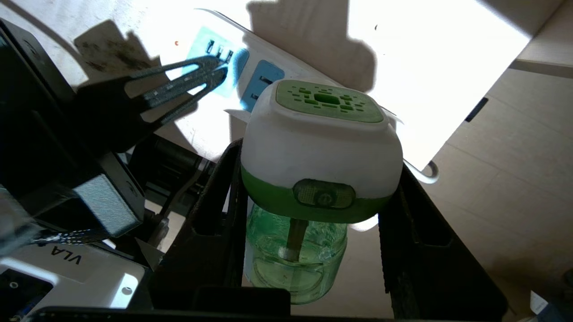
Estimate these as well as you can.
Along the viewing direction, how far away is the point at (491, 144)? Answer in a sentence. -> The camera is separated from the point at (491, 144) by 105.5 cm.
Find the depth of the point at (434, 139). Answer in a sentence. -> The estimated depth of the point at (434, 139) from the camera is 22.6 cm.
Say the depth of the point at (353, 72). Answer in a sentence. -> The distance between the lens and the point at (353, 72) is 20.7 cm.
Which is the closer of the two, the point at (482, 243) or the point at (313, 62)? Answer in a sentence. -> Measured from the camera, the closer of the point at (482, 243) and the point at (313, 62) is the point at (313, 62).
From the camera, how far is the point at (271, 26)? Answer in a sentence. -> The z-distance from the camera to the point at (271, 26) is 19.5 cm.
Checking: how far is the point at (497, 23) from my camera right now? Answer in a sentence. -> The depth of the point at (497, 23) is 19.2 cm.
